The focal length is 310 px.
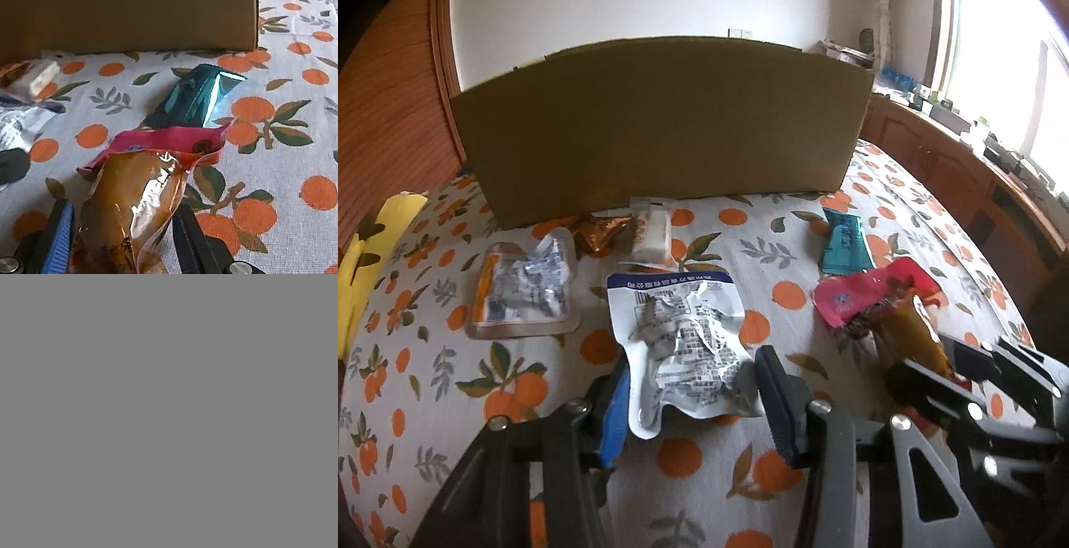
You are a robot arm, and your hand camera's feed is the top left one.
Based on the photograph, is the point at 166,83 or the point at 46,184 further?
the point at 166,83

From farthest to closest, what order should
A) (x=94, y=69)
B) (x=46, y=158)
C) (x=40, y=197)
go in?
1. (x=94, y=69)
2. (x=46, y=158)
3. (x=40, y=197)

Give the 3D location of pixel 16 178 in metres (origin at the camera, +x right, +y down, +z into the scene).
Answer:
(-0.085, 0.024, 0.155)

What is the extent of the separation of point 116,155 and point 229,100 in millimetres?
94

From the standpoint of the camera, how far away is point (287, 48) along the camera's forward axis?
0.230 m

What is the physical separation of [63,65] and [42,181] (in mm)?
130

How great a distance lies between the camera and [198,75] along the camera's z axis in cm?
18.6

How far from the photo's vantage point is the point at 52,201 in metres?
0.150

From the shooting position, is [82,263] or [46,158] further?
[46,158]

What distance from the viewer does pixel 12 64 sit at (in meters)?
0.274

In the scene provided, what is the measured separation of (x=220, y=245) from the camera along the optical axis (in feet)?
0.304

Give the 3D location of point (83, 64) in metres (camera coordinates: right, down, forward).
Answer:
(-0.072, -0.062, 0.249)

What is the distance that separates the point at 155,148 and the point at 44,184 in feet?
0.214

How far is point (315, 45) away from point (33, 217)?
0.242 m

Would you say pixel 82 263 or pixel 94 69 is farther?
pixel 94 69

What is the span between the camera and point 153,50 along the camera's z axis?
24.7 cm

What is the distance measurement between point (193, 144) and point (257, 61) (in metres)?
0.109

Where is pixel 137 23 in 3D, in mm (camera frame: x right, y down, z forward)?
(-23, -89, 228)

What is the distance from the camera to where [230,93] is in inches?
7.72

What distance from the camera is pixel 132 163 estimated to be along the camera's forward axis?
4.76 inches

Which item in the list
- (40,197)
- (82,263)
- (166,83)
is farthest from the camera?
(166,83)

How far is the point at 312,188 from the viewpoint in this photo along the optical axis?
13.7 cm

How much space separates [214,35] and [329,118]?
0.353ft
